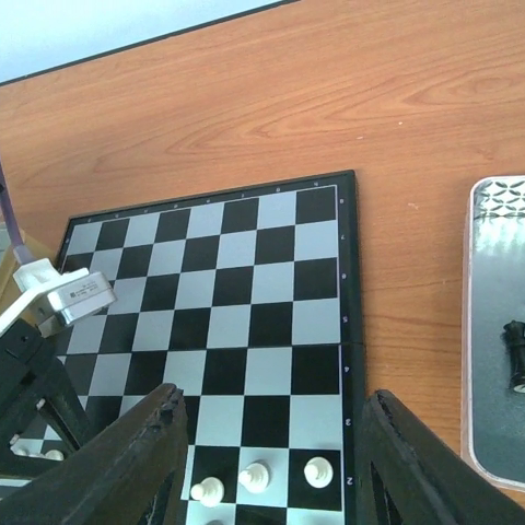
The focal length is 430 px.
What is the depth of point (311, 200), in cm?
33.9
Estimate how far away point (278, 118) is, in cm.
41.5
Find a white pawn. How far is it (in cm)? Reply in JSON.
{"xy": [254, 478], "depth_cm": 24.9}
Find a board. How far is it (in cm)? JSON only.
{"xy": [236, 308], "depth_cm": 31.4}
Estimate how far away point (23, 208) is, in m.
0.480
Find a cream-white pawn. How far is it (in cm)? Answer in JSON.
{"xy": [317, 470], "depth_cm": 23.7}
